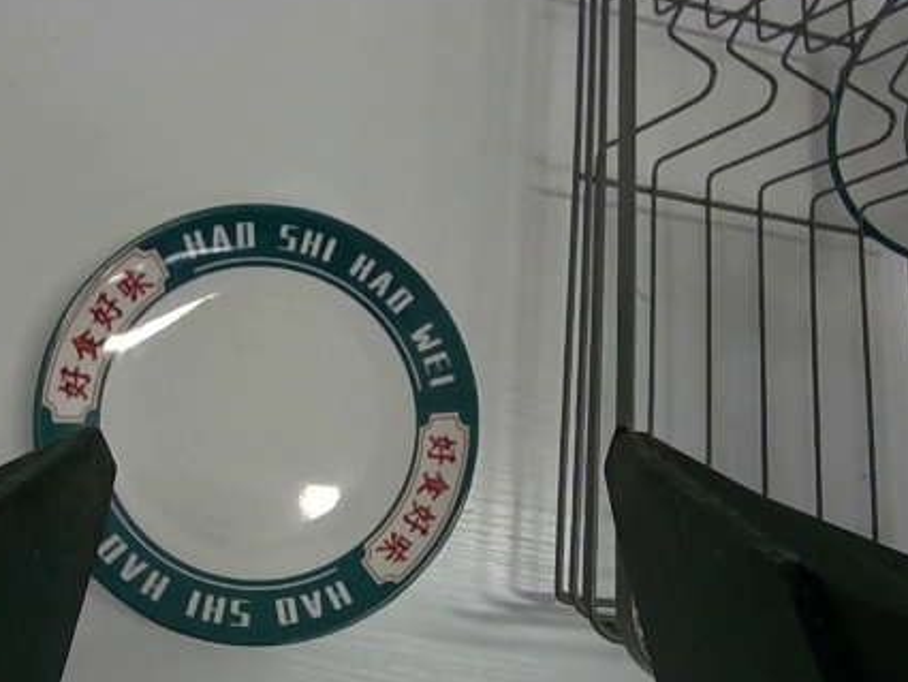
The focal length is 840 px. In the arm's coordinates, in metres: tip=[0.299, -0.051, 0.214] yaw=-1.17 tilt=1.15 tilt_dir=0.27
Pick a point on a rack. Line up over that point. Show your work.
Rack: at (842, 375)
Spot straight below the gripper: (239, 519)
Gap right in the picture ~ 0.301 m
Gap up in the picture ~ 0.073 m
Picture right, in the arm's axes = (cos(yaw), sin(yaw)) = (cos(-1.17), sin(-1.17)) = (0.390, -0.921)
Picture up, in the arm's axes = (-sin(yaw), cos(yaw)) = (0.921, 0.390)
Move = gap right * picture right + gap up * picture up = 0.301 * (0.390, -0.921) + 0.073 * (0.921, 0.390) = (0.185, -0.249) m
New position = tip + move = (0.299, -0.051) + (0.185, -0.249) = (0.484, -0.300) m
Distance to move = sqrt(0.185**2 + (-0.249)**2) = 0.310 m
Lined up before the move (within 0.02 m)? 0.310 >= 0.02, so no
